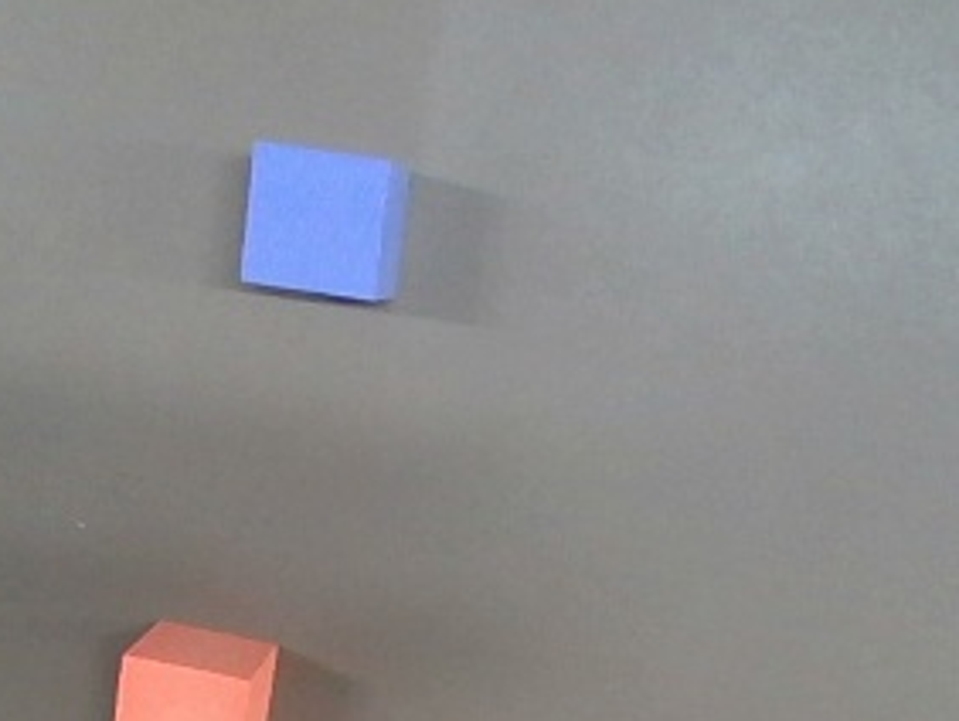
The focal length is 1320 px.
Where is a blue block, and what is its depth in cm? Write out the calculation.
Location: (328, 212)
Endpoints: (316, 295), (334, 150)
Span in the image = √((334 - 316)² + (295 - 150)²) = 146 px
Actual span ≈ 6.2 cm
Depth = focal length · actual span / span in the image = 1320 · 6.2 / 146 = 56.1 cm
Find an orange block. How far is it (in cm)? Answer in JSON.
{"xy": [198, 685], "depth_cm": 61.0}
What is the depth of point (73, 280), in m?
0.639
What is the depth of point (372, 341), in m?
0.634
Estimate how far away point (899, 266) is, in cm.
60.7
